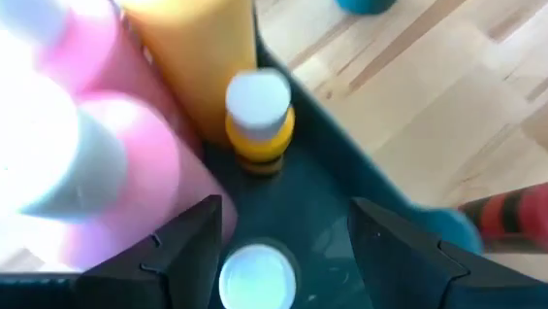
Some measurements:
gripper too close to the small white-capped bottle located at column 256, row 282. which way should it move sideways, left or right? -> right
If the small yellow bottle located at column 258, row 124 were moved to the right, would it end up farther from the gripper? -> no
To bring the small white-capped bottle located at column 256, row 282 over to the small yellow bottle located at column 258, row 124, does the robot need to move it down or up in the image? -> up
